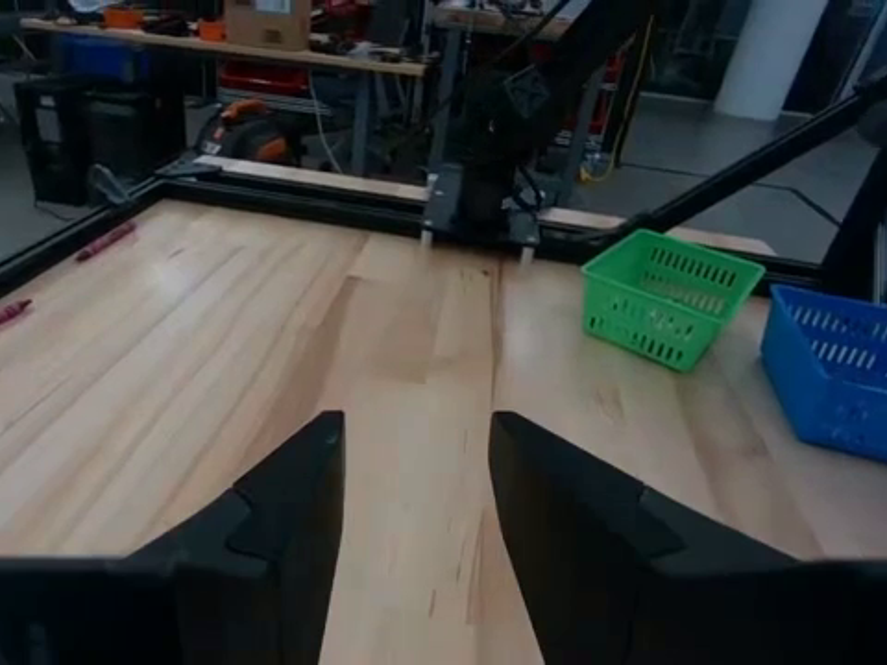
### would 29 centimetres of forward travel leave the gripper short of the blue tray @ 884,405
No.

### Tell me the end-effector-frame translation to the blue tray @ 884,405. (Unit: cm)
In gripper coordinates, the offset from the fingertips to the blue tray @ 884,405 is 30.1 centimetres to the right, 10.7 centimetres down and 23.0 centimetres forward.

